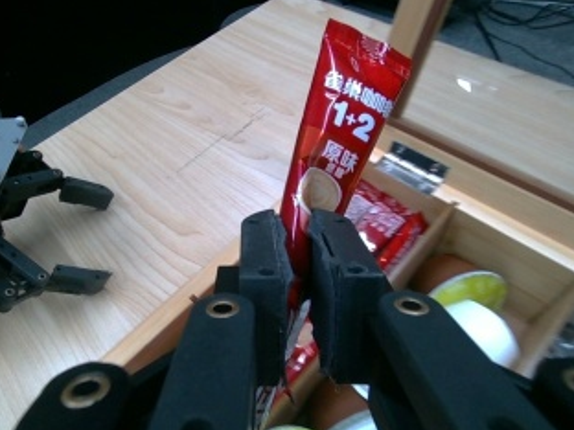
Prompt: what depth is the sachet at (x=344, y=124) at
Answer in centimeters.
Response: roughly 9.5 cm

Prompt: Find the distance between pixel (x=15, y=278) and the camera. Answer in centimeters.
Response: roughly 24.8 cm

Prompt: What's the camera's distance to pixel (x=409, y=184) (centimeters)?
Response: roughly 24.5 cm

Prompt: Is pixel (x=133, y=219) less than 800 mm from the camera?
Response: yes

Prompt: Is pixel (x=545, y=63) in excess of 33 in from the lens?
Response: yes

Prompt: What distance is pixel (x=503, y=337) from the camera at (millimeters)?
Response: roughly 201 mm

